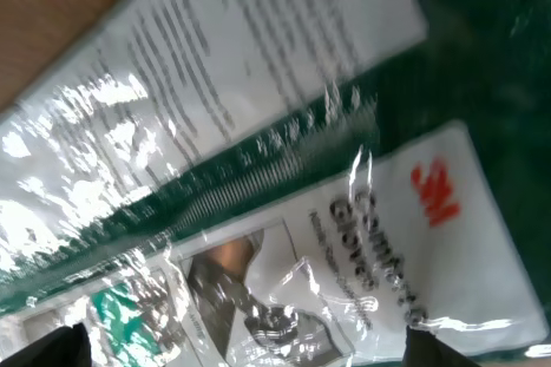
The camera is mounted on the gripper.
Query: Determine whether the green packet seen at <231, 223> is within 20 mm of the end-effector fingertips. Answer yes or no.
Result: No.
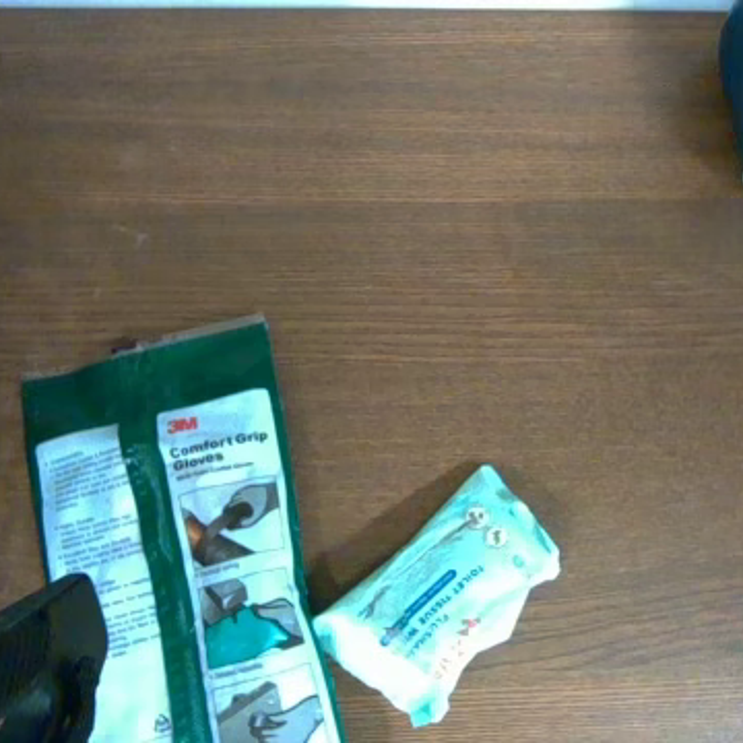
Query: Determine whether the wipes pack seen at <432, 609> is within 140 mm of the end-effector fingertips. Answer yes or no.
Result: No.
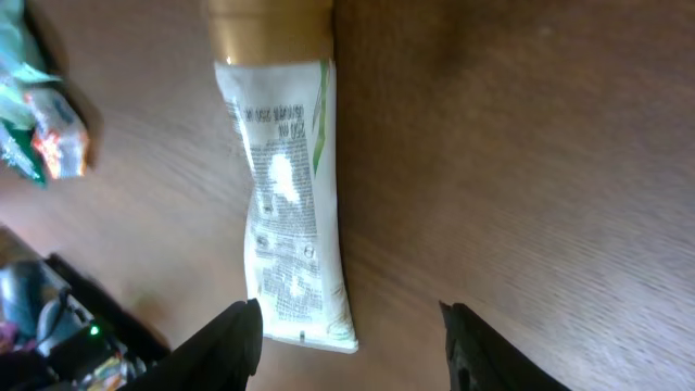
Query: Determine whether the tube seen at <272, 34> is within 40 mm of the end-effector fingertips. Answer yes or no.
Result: No.
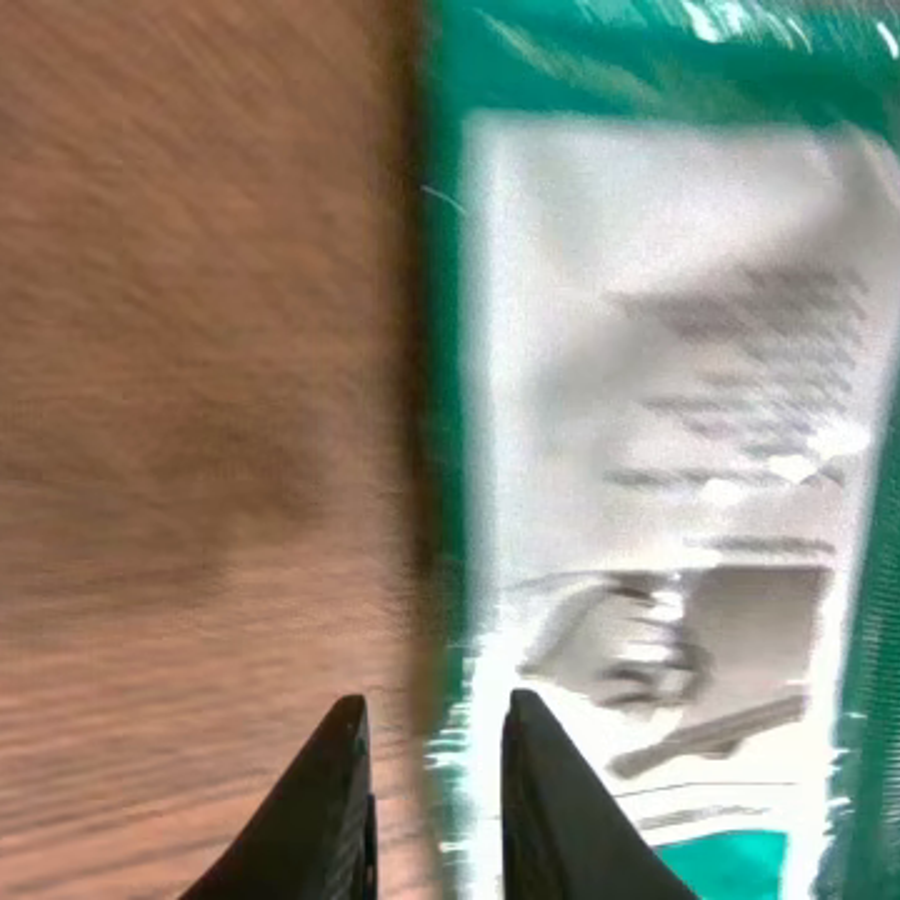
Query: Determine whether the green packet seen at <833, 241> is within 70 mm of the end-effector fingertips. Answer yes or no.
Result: No.
